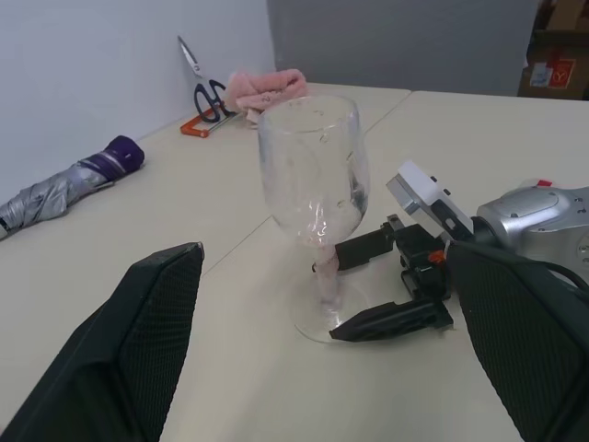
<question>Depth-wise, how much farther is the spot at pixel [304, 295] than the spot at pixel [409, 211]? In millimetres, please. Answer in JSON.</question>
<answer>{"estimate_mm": 80}</answer>
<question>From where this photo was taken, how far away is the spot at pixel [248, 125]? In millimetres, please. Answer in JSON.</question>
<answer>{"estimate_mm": 653}</answer>
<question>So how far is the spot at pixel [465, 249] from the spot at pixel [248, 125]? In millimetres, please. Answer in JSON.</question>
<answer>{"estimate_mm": 603}</answer>
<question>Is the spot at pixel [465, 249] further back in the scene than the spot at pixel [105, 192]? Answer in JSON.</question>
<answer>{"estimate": false}</answer>
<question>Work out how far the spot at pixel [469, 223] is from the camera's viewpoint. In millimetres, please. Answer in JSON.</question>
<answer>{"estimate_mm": 235}</answer>
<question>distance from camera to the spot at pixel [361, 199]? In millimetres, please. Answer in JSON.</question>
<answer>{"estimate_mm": 226}</answer>
